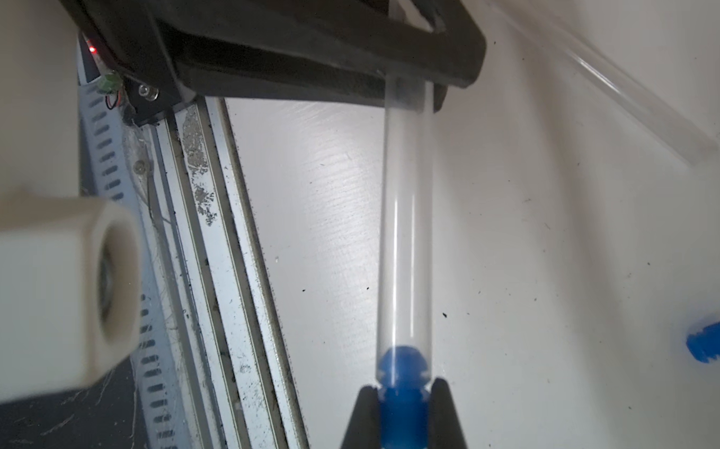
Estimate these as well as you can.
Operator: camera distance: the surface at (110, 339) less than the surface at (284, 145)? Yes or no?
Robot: Yes.
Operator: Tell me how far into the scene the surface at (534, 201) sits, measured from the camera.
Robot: Roughly 7.9 inches.
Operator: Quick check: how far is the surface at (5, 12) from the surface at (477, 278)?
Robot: Roughly 8.2 inches.
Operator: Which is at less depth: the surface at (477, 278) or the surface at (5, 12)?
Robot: The surface at (5, 12).
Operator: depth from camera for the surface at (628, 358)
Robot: Roughly 7.4 inches.
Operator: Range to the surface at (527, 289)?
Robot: Roughly 8.0 inches.
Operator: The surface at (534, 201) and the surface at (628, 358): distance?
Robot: Roughly 3.7 inches.
